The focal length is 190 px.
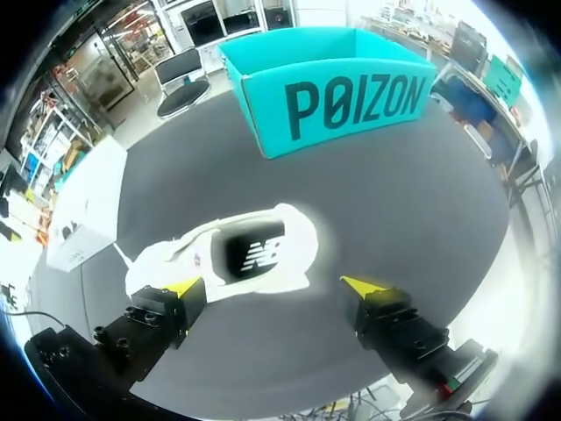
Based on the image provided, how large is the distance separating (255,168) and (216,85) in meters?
2.288

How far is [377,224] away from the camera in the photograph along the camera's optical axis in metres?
0.239

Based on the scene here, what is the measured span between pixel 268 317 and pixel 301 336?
5.1cm

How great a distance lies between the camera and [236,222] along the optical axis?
188 mm

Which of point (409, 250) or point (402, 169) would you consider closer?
point (409, 250)

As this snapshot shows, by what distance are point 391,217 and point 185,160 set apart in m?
0.396

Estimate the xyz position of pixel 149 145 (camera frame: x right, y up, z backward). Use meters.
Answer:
(-0.345, 0.187, -0.403)

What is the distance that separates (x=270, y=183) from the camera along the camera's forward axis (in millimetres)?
291

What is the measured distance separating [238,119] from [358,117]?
25.1 centimetres

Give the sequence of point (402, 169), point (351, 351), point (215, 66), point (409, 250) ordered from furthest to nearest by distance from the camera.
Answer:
point (215, 66) > point (402, 169) > point (409, 250) > point (351, 351)

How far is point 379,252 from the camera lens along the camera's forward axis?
0.736 feet

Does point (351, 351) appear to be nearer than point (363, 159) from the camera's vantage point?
Yes

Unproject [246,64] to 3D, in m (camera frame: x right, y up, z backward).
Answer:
(-0.070, 0.377, -0.356)

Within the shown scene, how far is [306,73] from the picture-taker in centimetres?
18.1

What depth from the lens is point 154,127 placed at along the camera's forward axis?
1773 millimetres

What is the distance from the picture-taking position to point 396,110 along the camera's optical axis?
0.884 feet

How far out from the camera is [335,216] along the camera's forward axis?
254 millimetres

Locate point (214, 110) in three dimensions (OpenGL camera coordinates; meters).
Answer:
(-0.152, 0.257, -0.400)

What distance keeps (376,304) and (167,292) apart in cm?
9.4

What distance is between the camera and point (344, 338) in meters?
0.188

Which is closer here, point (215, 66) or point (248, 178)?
point (248, 178)

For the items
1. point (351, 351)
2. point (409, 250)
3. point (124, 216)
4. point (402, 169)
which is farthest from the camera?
point (124, 216)

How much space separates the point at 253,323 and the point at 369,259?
0.583 feet
